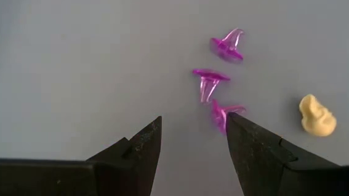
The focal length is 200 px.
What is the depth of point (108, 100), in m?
0.13
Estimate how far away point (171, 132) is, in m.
0.13
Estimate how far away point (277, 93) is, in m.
0.13
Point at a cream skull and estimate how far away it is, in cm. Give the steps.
Pixel: (317, 116)
Endpoints: (304, 128), (325, 106)
Span in pixels = √((325 - 304)² + (128 - 106)²) = 30 px
Actual span ≈ 1.7 cm
Distance from the camera = focal length · actual span / span in pixels = 200 · 1.7 / 30 = 11.3 cm
